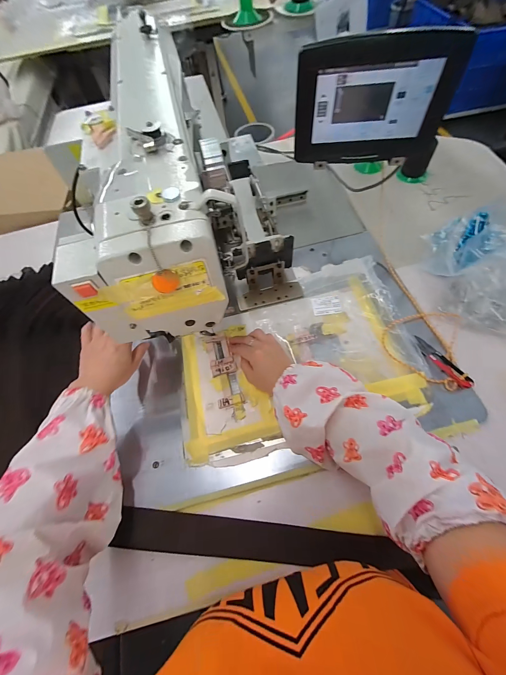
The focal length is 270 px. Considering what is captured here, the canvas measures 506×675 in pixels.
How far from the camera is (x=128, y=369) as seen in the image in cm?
40.0

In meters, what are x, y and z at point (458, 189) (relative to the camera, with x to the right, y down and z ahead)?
(0.463, -0.333, 0.599)

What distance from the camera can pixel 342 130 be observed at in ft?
1.32

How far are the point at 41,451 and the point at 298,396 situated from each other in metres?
0.29

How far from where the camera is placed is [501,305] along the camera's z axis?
418 millimetres

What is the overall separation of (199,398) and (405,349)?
0.35 meters

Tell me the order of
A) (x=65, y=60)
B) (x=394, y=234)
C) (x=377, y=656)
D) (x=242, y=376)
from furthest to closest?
(x=65, y=60)
(x=394, y=234)
(x=242, y=376)
(x=377, y=656)

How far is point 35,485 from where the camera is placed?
260 millimetres

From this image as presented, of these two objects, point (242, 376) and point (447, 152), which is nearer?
point (242, 376)

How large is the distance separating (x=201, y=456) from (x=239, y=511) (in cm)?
8.9

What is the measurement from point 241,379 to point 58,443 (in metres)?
0.24

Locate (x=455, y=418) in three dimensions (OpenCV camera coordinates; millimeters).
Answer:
(298, 120, 391)

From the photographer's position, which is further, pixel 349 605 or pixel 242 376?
pixel 242 376

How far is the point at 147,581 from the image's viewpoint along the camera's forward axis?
33.9 centimetres

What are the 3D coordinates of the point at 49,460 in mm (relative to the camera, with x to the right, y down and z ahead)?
(-210, 127, 274)

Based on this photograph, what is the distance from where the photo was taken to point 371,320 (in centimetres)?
46.9

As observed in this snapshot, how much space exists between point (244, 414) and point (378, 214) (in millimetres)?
500

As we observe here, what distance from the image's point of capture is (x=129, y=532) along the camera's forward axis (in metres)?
0.34

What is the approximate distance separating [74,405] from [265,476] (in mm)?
265

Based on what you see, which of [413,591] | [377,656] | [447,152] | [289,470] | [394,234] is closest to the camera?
[377,656]

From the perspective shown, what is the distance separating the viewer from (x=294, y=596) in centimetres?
22.4

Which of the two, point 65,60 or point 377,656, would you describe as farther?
point 65,60

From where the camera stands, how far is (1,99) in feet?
3.57
